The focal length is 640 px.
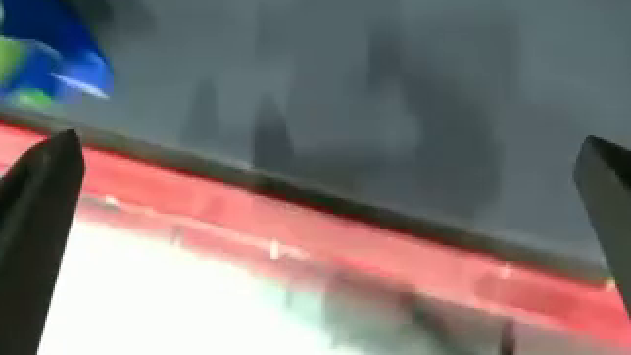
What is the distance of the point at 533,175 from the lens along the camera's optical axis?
0.890 ft

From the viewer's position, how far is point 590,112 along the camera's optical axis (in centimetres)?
27.5

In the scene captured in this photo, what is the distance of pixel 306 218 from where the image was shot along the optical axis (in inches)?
10.93

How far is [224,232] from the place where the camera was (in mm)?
298

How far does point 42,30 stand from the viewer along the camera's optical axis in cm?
23.2

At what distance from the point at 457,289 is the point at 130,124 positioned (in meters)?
0.159

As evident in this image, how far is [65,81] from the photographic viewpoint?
0.902 ft

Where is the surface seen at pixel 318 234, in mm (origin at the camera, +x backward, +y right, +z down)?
(-283, 1, 25)

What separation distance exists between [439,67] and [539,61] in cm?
4.2

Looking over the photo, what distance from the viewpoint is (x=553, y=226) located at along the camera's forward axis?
269mm

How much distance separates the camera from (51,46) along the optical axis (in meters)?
0.243

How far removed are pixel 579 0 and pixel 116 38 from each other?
0.654ft

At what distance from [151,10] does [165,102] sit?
0.042m

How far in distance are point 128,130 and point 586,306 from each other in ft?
0.679

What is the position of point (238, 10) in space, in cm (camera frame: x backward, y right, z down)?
(-28.0, -3.4, -7.2)

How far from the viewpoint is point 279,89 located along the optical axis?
27.6 cm

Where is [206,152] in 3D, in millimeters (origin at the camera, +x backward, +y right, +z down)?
(-273, -46, -11)

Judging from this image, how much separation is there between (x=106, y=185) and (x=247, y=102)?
0.078m
